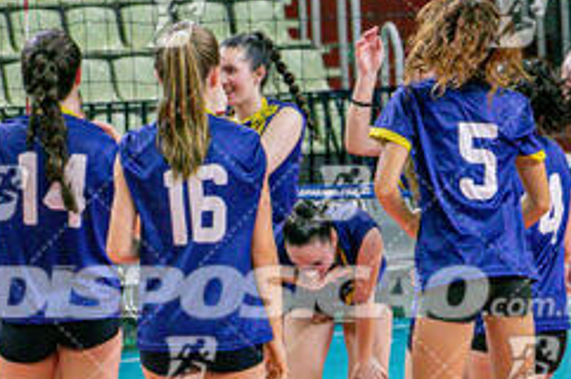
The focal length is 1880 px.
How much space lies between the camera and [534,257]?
6.06 m

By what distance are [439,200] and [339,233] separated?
1066mm

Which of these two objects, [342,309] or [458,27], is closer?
[458,27]

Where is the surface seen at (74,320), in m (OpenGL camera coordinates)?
(-0.62, -0.39, -5.53)

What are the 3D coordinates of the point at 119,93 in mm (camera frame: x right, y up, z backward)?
(-1151, 666, -13043)

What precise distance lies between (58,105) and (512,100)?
1.35 meters

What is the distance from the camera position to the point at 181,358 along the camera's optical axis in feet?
16.8

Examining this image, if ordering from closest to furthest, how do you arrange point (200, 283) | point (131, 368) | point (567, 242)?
1. point (200, 283)
2. point (567, 242)
3. point (131, 368)

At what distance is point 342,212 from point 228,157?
1.53m

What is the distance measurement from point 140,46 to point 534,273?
26.8 feet

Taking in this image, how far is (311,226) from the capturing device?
6493 millimetres

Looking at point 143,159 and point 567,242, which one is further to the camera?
point 567,242

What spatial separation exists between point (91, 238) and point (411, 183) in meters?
1.02

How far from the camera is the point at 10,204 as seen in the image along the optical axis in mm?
5553

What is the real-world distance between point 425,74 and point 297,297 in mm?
1318

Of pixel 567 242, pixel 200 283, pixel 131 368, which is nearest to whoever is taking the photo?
pixel 200 283

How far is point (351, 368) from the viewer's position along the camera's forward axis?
262 inches

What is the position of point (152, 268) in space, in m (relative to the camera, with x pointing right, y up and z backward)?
(-0.36, -0.22, -5.16)

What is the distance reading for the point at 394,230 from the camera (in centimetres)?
1255

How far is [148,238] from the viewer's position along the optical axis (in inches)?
205

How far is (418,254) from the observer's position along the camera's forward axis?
5.60 m

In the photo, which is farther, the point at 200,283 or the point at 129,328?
the point at 129,328

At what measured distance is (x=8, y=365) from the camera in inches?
220
